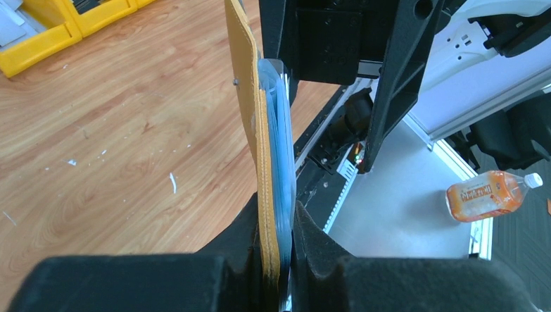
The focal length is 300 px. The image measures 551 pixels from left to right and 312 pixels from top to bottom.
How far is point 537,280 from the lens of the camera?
2382 millimetres

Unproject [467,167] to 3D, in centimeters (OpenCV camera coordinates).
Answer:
(60.3, 3.6, 93.4)

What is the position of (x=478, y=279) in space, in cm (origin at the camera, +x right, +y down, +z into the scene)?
(2.2, 1.3, 3.1)

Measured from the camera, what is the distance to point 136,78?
517mm

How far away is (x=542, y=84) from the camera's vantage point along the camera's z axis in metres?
0.676

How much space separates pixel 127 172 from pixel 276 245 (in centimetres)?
41.5

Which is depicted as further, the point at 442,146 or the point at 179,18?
the point at 442,146

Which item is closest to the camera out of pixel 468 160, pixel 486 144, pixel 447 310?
pixel 447 310

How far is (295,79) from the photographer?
8.06 inches

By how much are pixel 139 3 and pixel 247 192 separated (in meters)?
0.388

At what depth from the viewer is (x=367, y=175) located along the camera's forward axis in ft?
2.287

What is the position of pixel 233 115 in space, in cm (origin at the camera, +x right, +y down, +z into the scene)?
(-7.9, -7.8, 58.4)

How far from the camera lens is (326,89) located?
756 millimetres

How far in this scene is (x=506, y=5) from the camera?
1.111 ft

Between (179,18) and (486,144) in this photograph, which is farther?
(486,144)

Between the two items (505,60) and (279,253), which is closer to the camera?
(279,253)

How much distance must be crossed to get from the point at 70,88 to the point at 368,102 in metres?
0.494

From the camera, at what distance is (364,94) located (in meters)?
0.567

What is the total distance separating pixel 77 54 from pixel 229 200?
1.100 ft

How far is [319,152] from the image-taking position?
645 millimetres

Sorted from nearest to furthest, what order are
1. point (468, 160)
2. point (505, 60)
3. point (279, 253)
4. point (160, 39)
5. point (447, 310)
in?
1. point (447, 310)
2. point (279, 253)
3. point (160, 39)
4. point (505, 60)
5. point (468, 160)

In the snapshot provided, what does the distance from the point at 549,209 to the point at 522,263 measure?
111.1 centimetres

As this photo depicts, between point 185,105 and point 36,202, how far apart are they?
10.19 inches
